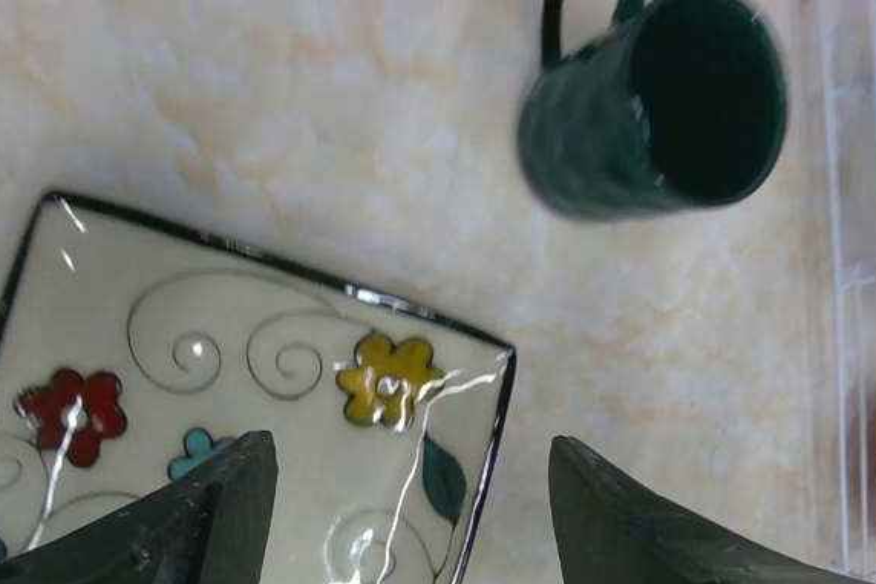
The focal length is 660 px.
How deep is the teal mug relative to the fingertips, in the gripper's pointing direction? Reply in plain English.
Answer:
Estimated 23.4 cm.
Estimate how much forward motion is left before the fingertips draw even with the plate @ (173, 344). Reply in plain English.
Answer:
9.7 cm forward.
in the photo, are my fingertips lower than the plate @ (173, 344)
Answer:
Yes.
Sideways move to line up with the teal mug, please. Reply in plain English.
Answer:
12.6 cm to the right, roughly.
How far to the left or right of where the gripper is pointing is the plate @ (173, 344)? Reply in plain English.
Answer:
Should be 9.4 cm to the left.
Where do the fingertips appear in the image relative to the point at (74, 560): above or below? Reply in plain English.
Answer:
In the image, the fingertips are above the point at (74, 560).
